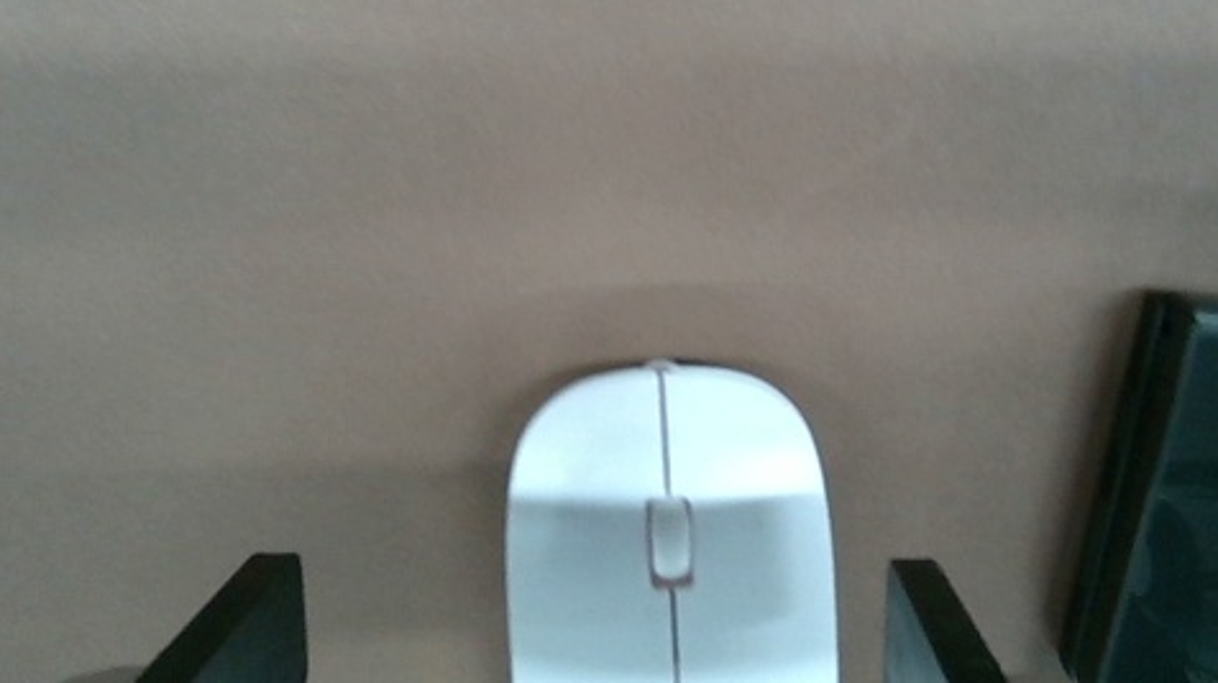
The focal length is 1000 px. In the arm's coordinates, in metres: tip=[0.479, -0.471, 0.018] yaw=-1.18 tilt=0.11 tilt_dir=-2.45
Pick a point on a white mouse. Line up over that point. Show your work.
White mouse: at (674, 643)
Going straight down, the gripper lands at: (596, 606)
Gap right in the image ≈ 0.013 m
Gap up in the image ≈ -0.006 m
Image right, in the arm's axes = (cos(yaw), sin(yaw)) = (cos(-1.18), sin(-1.18)) = (0.381, -0.925)
Image up, in the arm's axes = (-sin(yaw), cos(yaw)) = (0.925, 0.381)
Move = gap right × image right + gap up × image up = 0.013 × (0.381, -0.925) + (-0.006) × (0.925, 0.381) = (-0.001, -0.014) m
Target = tip + move = (0.479, -0.471) + (-0.001, -0.014) = (0.478, -0.485) m
Length of the move = √((-0.001)² + (-0.014)²) = 0.014 m
Already lined up (within 0.02 m)? 0.014 < 0.02, so yes
